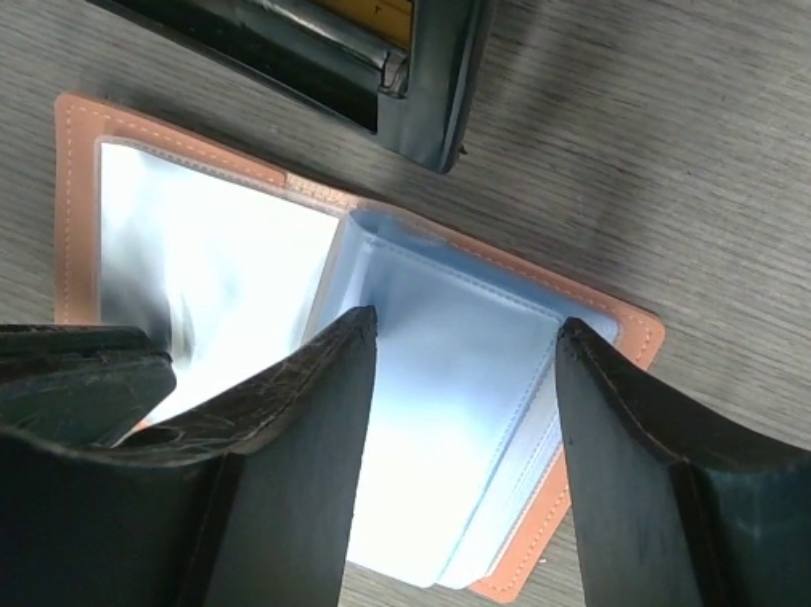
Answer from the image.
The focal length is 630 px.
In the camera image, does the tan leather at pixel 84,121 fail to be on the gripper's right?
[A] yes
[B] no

[A]

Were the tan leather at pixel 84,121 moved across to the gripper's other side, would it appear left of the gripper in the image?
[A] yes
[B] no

[B]

